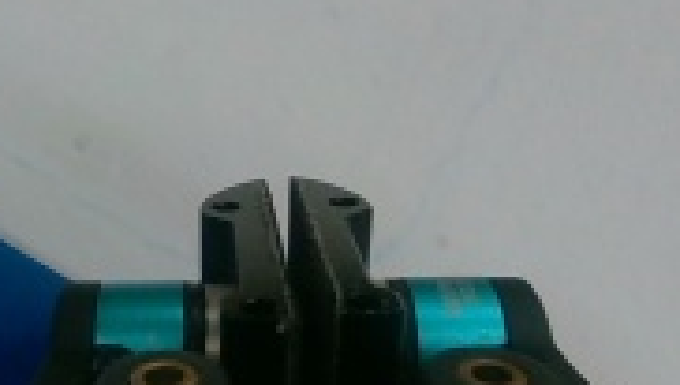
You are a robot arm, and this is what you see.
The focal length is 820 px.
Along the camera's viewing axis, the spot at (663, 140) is 21.2 cm out.
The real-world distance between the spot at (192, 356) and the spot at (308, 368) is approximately 2.1 cm.
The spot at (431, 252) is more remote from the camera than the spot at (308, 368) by 9.5 cm.
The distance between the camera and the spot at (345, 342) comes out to 8.3 cm.
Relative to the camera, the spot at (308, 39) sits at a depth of 21.4 cm.
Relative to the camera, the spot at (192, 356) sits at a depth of 7.4 cm.
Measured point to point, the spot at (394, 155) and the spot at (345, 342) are 11.9 cm apart.
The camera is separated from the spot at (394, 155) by 19.9 cm.
